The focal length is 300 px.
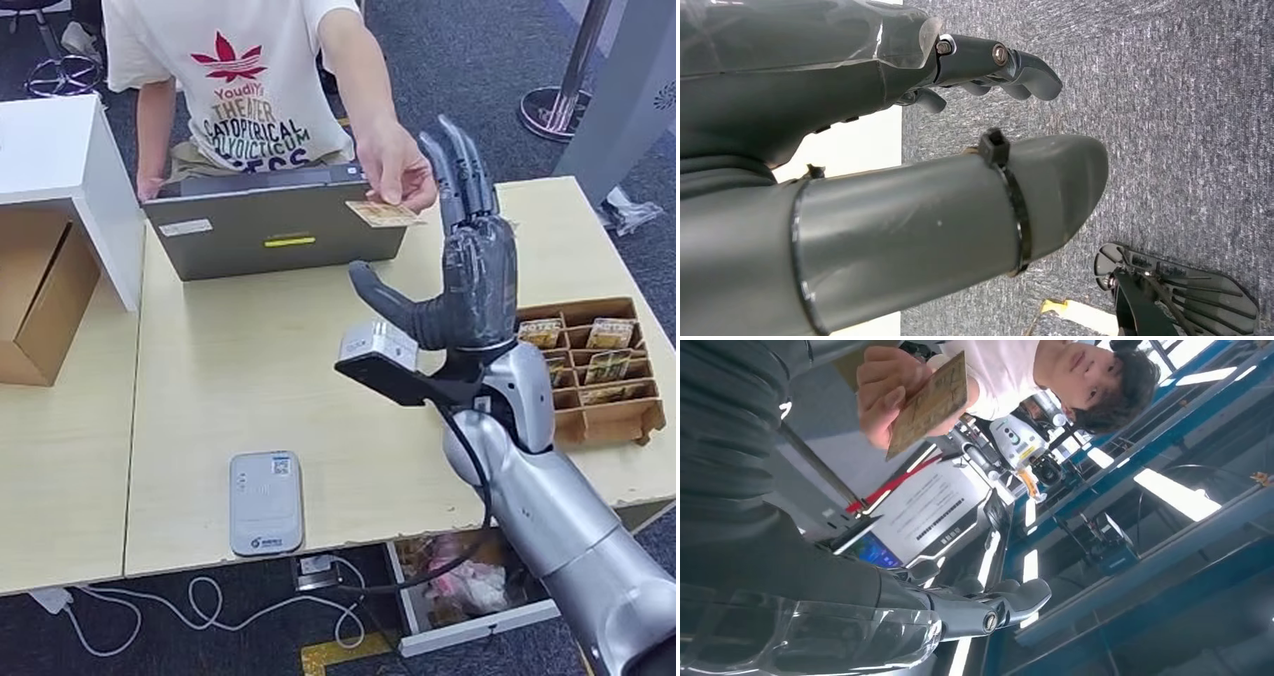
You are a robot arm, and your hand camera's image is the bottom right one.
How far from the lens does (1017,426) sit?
196.8cm

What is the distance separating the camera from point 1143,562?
207.8 cm
